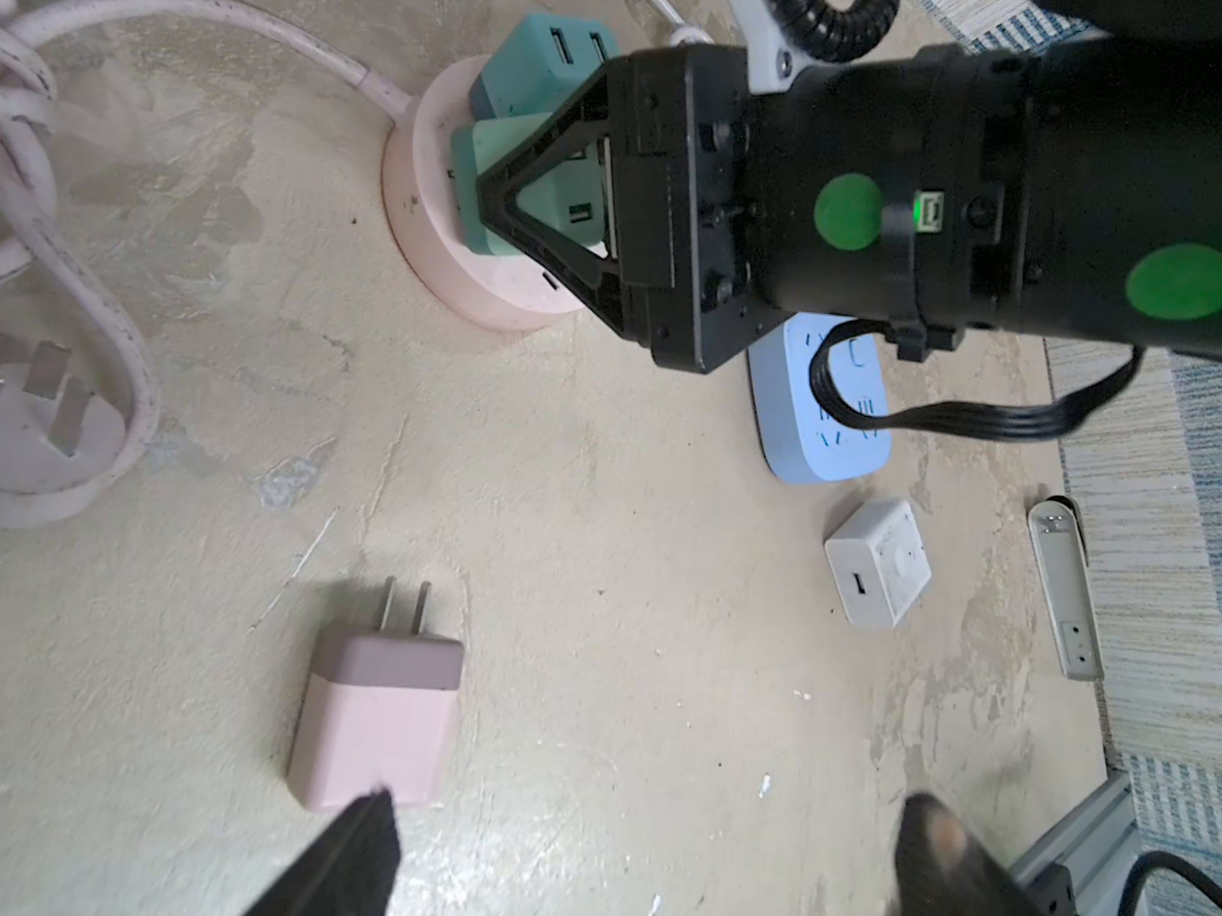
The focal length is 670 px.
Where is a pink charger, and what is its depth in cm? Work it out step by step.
Pixel: (385, 679)
Edge pixels: (308, 682), (454, 715)
Size in the image = sqrt((454 - 308)^2 + (715 - 682)^2) = 150 px
True size ≈ 4.5 cm
Depth = focal length * true size / size in the image = 670 * 4.5 / 150 = 20.1 cm
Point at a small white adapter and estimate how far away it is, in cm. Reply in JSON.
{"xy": [874, 552], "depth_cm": 38.2}
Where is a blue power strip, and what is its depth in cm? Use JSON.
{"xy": [815, 453], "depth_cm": 36.1}
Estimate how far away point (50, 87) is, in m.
0.193
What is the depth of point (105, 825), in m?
0.175
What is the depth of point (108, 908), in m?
0.173
